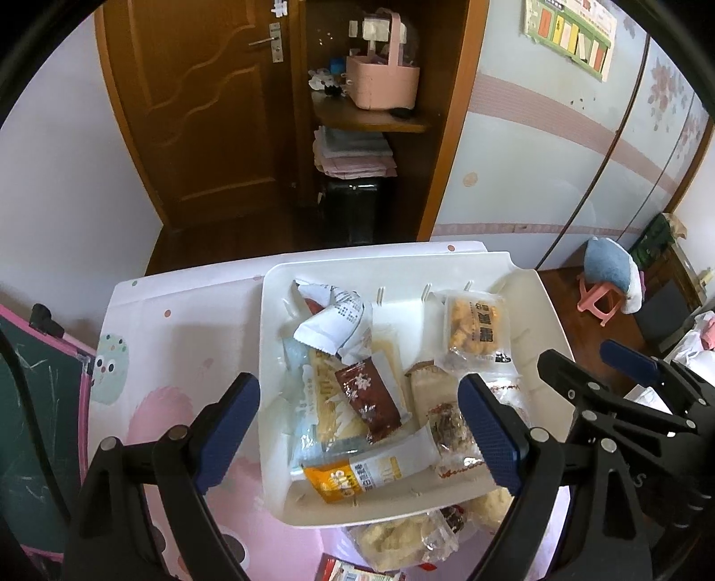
Tell which is farther away: the spot at (144, 376) or the orange-and-white packet near (358, 476). Reply in plain English. Don't guess: give "skip" if it isn't shown.
The more distant is the spot at (144, 376).

What's the length of the vector from the crumpled white bag near (333, 320) to the spot at (529, 435)? Round it. Reply in plain English. Don't guess: give "skip" if it isn't shown.
I'd say 8 inches.

Say the depth of the brown packet near (369, 400). Round it. Reply in plain English. Don't guess: give "skip" if it isn't shown.
I'd say 10 inches.

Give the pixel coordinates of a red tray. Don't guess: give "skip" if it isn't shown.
skip

So how far away from us is the white tray near (447, 262) in this picture? Round it. Reply in plain English. Don't guess: give "skip" if it isn't shown.
12 inches or so.

